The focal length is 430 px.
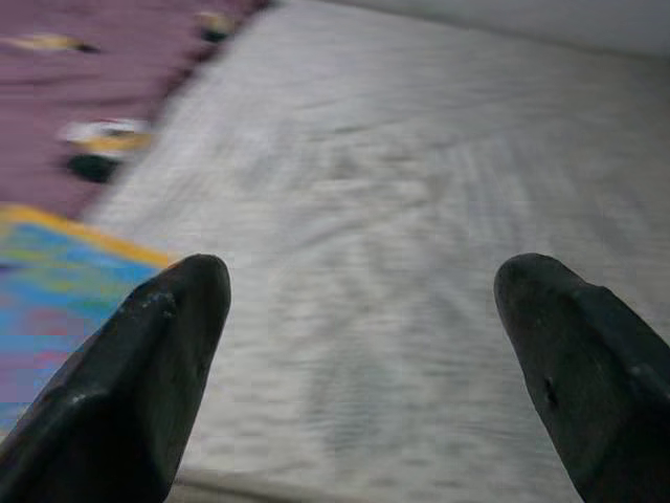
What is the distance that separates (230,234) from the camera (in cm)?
42.3

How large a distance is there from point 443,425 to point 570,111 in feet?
2.531

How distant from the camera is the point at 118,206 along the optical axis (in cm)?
43.2

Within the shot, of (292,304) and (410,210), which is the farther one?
(410,210)

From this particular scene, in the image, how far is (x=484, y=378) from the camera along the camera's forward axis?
13.18 inches

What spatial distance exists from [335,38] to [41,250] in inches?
31.80

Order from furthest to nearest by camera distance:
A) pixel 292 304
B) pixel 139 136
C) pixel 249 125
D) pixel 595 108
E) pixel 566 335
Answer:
pixel 595 108 > pixel 249 125 > pixel 139 136 > pixel 292 304 > pixel 566 335

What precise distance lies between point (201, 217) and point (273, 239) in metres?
0.080

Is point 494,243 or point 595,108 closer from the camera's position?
point 494,243

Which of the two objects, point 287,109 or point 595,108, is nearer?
point 287,109

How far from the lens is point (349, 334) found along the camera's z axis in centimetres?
35.0

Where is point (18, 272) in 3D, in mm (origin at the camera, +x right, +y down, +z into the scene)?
(-246, 16, 327)

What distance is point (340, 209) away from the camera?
1.571ft

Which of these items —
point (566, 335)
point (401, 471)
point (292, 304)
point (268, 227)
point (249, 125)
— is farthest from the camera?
point (249, 125)

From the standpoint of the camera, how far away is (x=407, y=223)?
1.559ft

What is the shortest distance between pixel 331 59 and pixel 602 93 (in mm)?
603

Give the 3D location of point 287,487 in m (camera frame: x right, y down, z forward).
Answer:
(-0.031, 0.144, 0.260)

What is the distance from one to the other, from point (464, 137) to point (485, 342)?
1.327ft

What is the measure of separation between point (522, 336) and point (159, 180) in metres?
0.463

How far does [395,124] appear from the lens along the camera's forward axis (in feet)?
2.195

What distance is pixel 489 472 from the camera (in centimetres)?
28.2

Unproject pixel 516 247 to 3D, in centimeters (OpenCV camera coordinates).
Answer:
(19.6, -0.5, 46.8)

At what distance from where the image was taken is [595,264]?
46.7 cm
